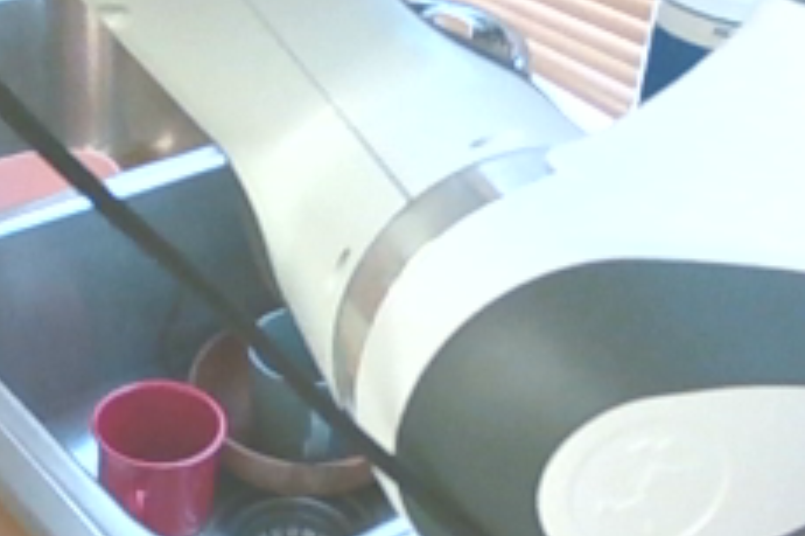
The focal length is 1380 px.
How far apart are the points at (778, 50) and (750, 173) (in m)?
0.03
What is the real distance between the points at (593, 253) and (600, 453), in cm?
4.0
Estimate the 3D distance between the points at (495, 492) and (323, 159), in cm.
11.8
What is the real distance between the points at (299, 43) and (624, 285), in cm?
12.2
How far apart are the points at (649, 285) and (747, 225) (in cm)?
2.7
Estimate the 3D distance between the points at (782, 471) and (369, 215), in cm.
10.9
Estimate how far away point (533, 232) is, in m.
0.29
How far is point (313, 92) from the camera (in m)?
0.36
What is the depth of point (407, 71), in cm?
36.6
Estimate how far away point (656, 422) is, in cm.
27.6
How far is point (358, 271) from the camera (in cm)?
32.4
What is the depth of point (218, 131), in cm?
37.2
